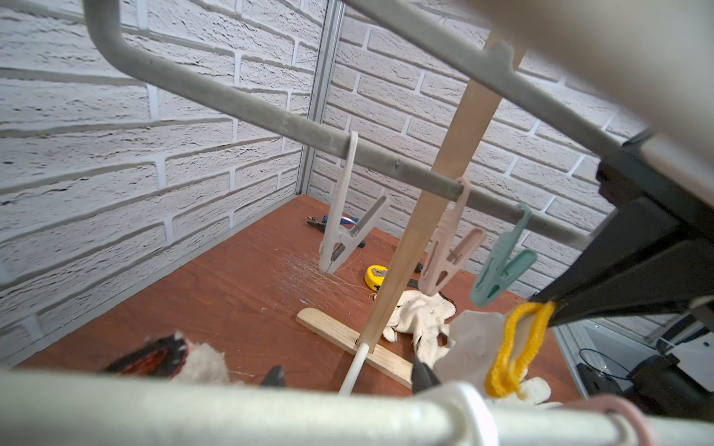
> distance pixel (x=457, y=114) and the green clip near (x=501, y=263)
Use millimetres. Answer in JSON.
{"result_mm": 114}
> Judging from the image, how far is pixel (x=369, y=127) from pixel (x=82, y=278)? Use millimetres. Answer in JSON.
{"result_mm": 609}
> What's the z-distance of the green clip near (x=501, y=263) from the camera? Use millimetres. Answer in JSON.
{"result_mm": 182}
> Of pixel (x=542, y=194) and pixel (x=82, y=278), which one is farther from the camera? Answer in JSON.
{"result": "pixel (x=542, y=194)"}
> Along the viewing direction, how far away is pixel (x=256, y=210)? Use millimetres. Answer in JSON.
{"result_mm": 620}
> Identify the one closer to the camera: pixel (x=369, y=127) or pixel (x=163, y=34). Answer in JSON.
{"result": "pixel (x=163, y=34)"}
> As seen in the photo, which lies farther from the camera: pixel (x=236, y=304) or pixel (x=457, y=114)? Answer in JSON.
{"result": "pixel (x=236, y=304)"}
